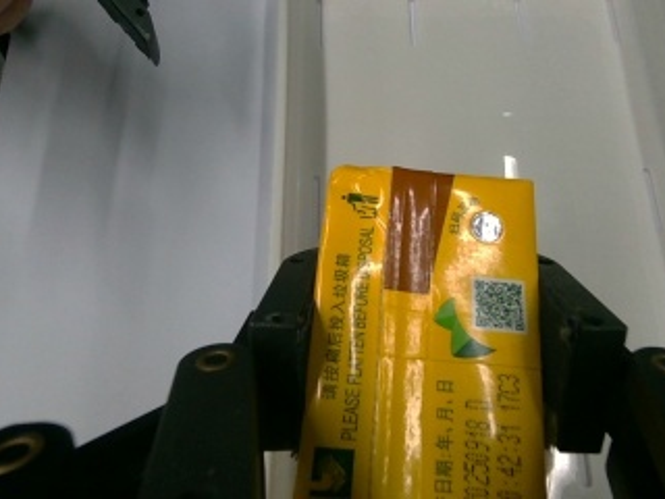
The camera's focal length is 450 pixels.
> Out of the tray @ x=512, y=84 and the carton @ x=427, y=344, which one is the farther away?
I'd go with the tray.
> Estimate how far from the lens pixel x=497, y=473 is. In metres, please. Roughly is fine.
0.07 meters or so.
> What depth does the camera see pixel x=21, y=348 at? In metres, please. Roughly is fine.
Roughly 0.23 meters.
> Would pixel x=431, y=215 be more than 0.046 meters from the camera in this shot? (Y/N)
Y
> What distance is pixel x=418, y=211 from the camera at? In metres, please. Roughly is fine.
Pixel x=418, y=211 sits about 0.09 meters away.
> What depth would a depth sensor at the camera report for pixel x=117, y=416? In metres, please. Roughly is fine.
It's roughly 0.21 meters from the lens.
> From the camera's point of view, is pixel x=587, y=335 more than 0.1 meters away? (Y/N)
N
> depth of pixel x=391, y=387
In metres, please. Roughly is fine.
I'd estimate 0.08 meters.
